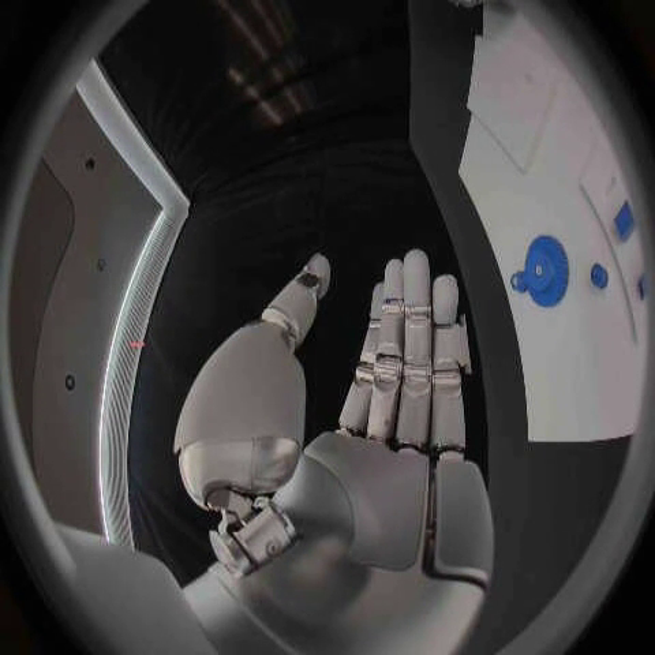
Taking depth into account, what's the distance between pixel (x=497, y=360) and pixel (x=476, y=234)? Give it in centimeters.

17.2 centimeters

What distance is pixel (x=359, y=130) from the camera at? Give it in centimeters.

90.2 centimeters

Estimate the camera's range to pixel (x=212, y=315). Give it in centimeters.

87.8 centimeters

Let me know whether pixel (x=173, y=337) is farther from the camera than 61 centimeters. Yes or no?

yes

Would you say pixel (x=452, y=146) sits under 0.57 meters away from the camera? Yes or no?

yes

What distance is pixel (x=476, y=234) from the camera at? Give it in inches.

9.7 inches

